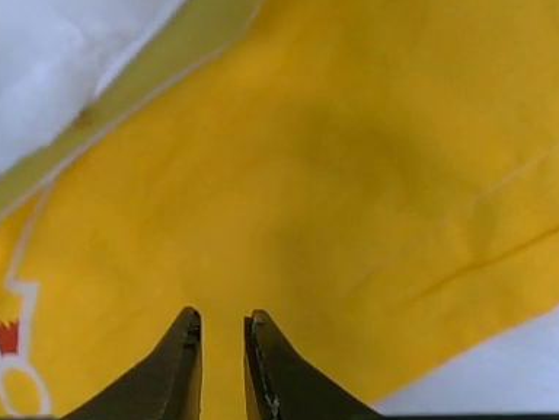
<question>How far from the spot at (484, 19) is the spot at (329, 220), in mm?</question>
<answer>Roughly 80 millimeters.</answer>
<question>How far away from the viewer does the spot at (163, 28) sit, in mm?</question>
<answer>Roughly 139 millimeters.</answer>
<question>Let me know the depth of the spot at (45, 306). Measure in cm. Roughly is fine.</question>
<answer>Roughly 27 centimeters.</answer>
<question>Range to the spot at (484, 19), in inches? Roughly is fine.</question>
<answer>Roughly 7 inches.</answer>
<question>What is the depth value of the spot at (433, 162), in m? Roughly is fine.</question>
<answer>Roughly 0.19 meters.</answer>
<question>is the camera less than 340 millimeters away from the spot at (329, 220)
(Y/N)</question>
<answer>Y.</answer>
